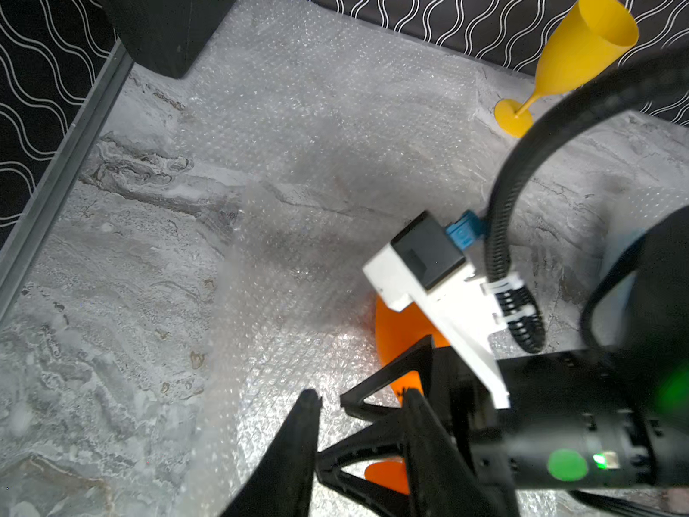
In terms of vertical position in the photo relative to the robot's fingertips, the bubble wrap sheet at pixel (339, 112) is further up.
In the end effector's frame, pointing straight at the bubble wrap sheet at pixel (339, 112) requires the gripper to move up.
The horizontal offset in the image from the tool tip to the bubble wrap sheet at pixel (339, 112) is 3.7cm left.
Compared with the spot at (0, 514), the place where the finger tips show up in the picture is higher.
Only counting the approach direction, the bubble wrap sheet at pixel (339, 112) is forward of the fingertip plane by 40.0cm.
